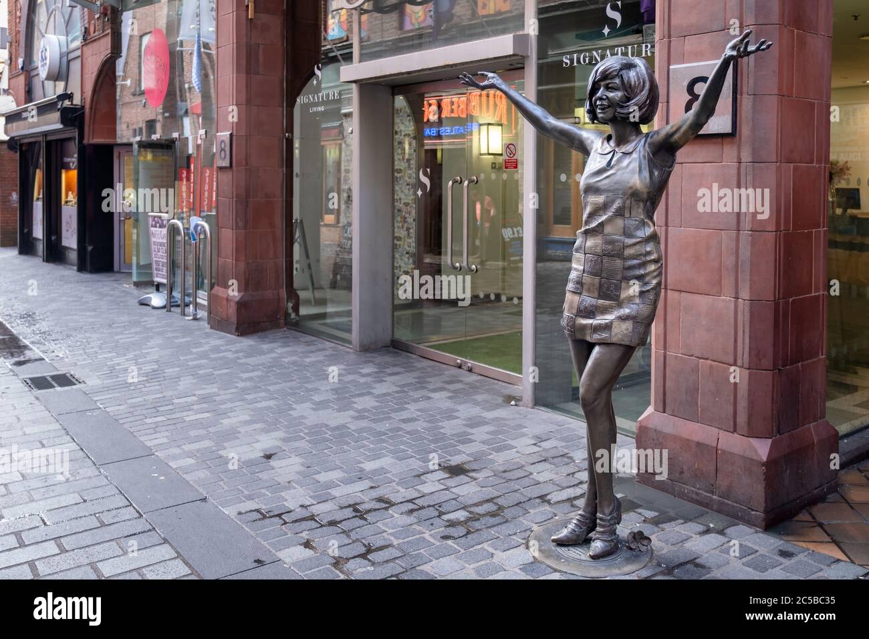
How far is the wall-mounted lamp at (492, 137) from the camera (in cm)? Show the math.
Edges: (491, 123), (491, 156)
Actual size ≈ 30.3 cm
Size in pixels = 156 − 123 = 33 px
Focal length ≈ 900 px
Depth = focal length × actual size ÷ size in pixels = 900 × 30.3 ÷ 33 = 826.4 cm
